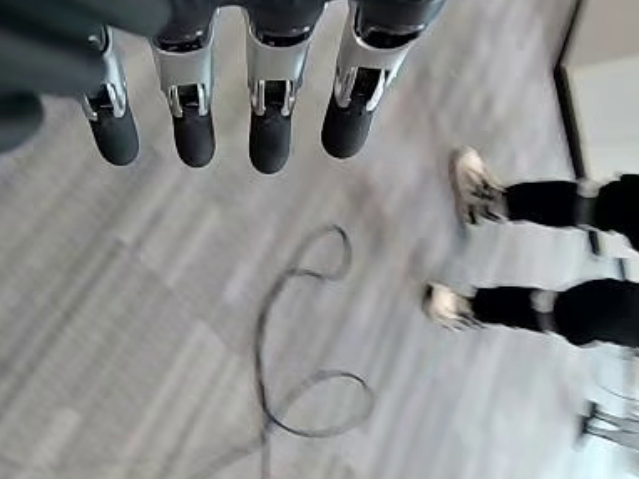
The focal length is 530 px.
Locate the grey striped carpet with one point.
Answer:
(97, 416)

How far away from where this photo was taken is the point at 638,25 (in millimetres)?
1977

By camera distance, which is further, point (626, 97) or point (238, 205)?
point (626, 97)

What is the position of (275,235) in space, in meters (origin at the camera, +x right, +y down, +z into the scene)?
(-0.074, -0.007, 0.869)

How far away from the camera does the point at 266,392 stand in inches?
32.87

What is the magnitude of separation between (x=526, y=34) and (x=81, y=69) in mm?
1894

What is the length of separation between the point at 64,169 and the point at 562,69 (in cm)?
182.0

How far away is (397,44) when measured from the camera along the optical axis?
11.8 cm

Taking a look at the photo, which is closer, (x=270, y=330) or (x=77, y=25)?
(x=77, y=25)

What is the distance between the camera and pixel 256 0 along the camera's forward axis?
3.63 inches

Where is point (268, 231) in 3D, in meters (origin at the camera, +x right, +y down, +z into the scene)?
(-0.084, -0.013, 0.857)

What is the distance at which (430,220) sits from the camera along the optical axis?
1231 mm

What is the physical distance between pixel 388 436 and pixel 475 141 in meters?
0.78

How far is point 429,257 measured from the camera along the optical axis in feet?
4.01

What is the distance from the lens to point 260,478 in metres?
0.81

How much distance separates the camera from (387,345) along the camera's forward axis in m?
1.08

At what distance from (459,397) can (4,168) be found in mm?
1134

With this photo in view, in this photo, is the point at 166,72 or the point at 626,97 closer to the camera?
the point at 166,72
